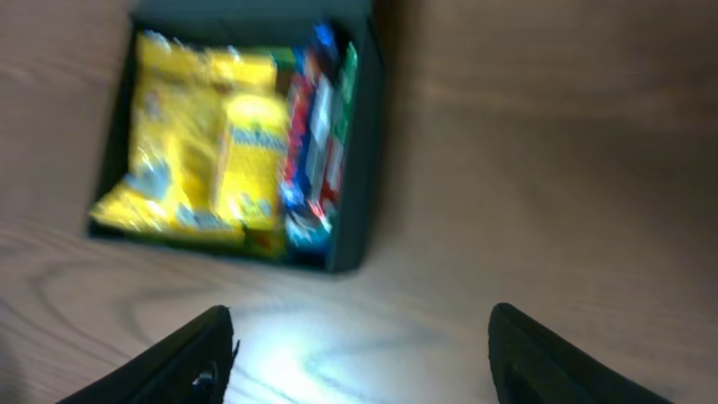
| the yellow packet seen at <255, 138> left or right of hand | left |
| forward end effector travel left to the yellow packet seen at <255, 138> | 0.17 m |
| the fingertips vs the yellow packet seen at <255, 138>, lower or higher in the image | lower |
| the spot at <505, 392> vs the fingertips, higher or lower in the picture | lower |
